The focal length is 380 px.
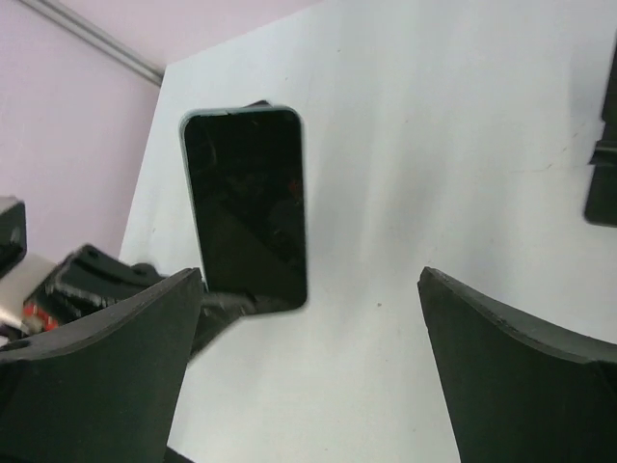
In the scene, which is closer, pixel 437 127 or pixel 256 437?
pixel 437 127

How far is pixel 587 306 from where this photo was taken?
1.017 ft

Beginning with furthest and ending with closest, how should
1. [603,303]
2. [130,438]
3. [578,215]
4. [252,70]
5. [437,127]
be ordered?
[252,70] > [437,127] > [578,215] > [603,303] > [130,438]

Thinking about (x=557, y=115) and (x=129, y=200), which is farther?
(x=129, y=200)

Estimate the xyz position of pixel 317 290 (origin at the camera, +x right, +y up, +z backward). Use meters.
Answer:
(0.006, -0.070, -0.467)

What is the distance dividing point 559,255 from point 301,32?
504 mm

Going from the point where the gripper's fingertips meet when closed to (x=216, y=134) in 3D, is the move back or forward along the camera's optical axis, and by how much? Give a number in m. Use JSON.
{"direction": "forward", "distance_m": 0.072}

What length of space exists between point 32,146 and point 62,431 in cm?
79.8

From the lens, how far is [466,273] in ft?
1.220

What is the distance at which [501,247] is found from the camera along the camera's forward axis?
1.179 ft

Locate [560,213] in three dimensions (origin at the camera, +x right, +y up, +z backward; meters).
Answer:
(0.224, 0.018, -0.338)

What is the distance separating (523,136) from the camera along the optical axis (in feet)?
1.222

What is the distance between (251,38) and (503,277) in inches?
23.52

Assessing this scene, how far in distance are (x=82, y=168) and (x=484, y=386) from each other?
0.849 m

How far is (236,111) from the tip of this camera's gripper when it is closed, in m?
0.121

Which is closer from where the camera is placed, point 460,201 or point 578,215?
point 578,215

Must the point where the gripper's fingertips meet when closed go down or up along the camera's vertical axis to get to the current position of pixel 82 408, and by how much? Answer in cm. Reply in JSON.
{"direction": "down", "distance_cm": 1.7}

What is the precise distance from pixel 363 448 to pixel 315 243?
0.777 ft

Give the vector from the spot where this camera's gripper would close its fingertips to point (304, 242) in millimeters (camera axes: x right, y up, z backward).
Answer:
(-5, 11, -112)

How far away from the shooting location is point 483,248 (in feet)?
1.210

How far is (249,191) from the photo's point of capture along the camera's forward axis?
239 mm

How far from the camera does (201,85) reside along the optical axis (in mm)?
743

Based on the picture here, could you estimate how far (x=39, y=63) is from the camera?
0.689m

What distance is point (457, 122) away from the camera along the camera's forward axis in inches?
16.41

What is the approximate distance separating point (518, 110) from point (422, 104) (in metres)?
0.106

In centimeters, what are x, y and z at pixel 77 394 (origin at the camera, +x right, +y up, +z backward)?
(-4.5, -3.1, -7.2)

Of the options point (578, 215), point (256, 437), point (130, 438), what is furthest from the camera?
point (256, 437)
